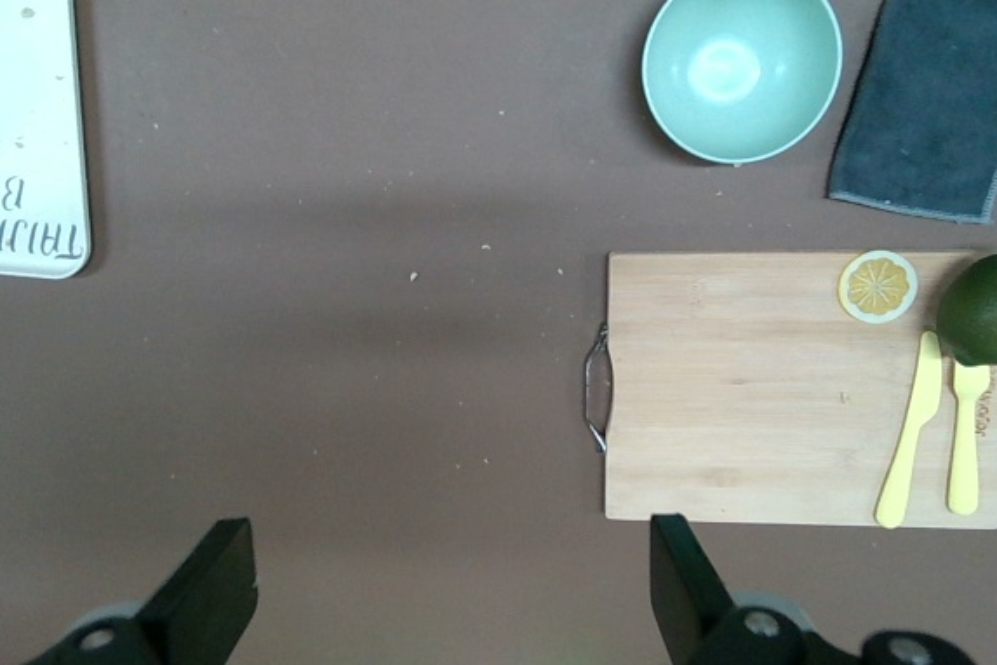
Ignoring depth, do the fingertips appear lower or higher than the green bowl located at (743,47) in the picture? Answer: The fingertips are lower in the picture.
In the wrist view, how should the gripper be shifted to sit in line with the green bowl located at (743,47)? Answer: The move is 19.4 cm right and 19.1 cm up.
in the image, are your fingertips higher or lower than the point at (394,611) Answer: In the image, the fingertips appear higher than the point at (394,611).
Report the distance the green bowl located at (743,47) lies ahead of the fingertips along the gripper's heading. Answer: Around 35.0 cm forward.
